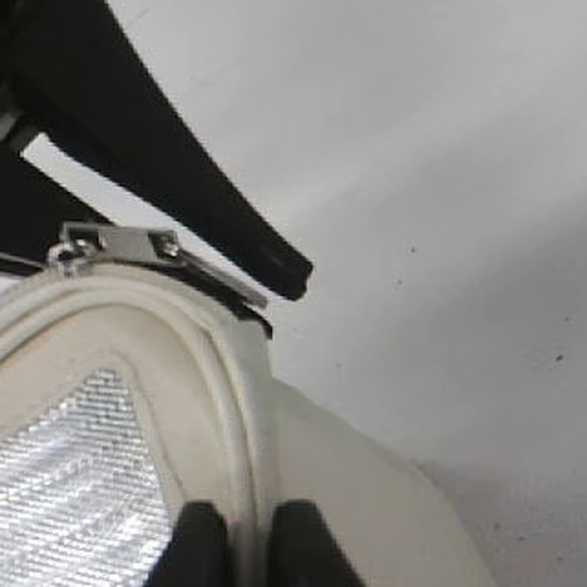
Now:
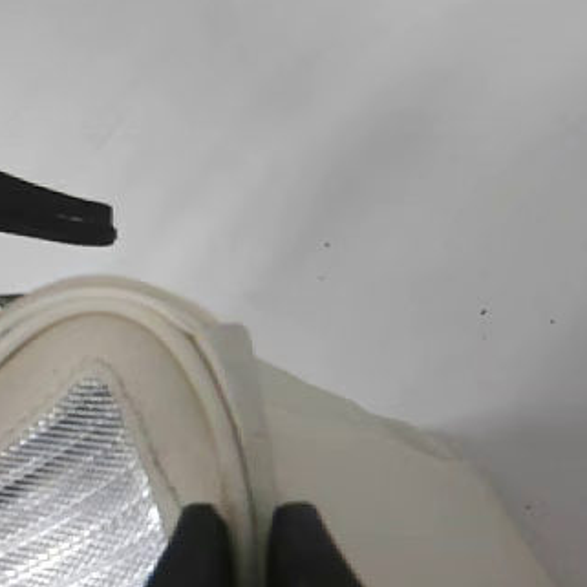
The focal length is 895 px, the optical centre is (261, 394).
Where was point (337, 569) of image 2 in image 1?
on the gripper
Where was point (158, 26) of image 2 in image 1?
out of view
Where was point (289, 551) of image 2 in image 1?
on the gripper
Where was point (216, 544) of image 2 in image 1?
on the gripper
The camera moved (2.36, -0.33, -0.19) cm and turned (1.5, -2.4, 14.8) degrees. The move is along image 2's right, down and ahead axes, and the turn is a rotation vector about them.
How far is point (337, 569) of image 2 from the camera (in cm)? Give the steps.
In image 1: it moves with the camera, so can't triangulate
Estimated depth ≈ 9.8 cm
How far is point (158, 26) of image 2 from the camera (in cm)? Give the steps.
In image 1: out of view, so can't triangulate
Estimated depth ≈ 31.8 cm
